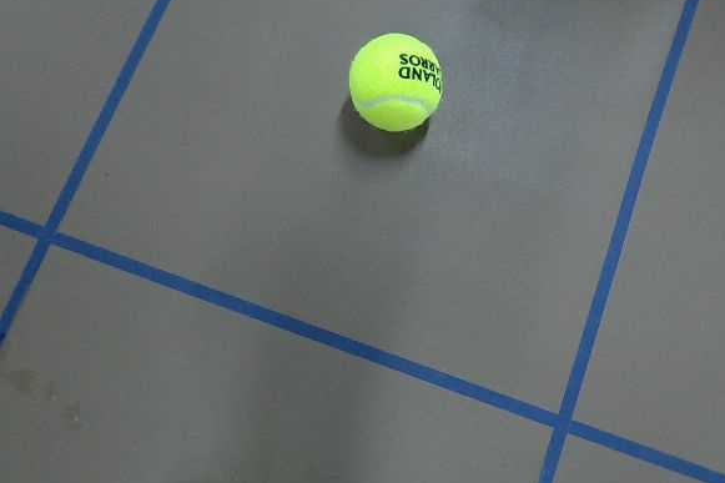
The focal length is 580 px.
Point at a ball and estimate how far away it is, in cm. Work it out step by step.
Position in the image: (394, 71)
Opposite edges: (396, 33), (396, 131)
Apparent size = 131 - 33 = 98 px
Physical size ~ 6.8 cm
Distance from the camera = focal length * physical size / apparent size = 580 * 6.8 / 98 = 40.2 cm
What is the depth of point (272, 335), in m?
0.418
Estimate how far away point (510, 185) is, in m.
0.444
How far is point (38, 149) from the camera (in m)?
0.437
